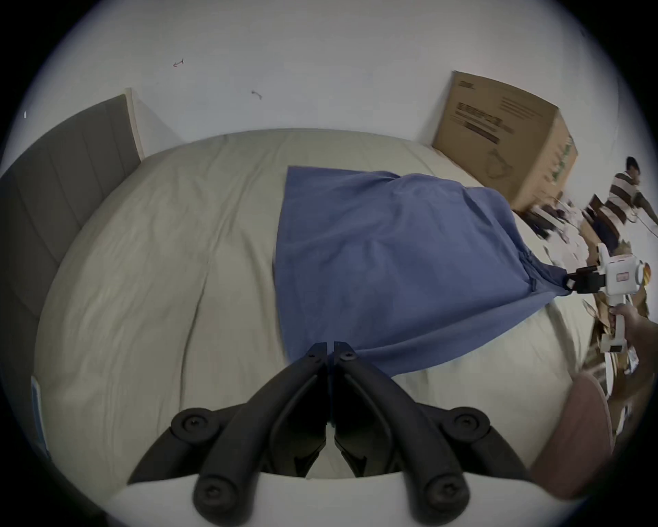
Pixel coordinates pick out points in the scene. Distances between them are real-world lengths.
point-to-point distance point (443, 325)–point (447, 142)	105.0 cm
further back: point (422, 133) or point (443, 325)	point (422, 133)
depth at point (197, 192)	32.3 cm
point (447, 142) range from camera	77.2 cm
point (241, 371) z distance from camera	15.0 cm
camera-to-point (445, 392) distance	14.9 cm
